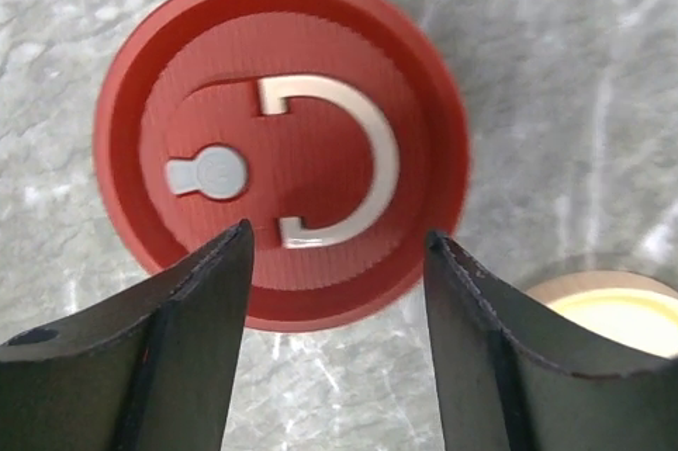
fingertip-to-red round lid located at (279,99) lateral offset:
1.8 centimetres left.
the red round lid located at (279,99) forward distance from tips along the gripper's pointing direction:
3.8 centimetres.
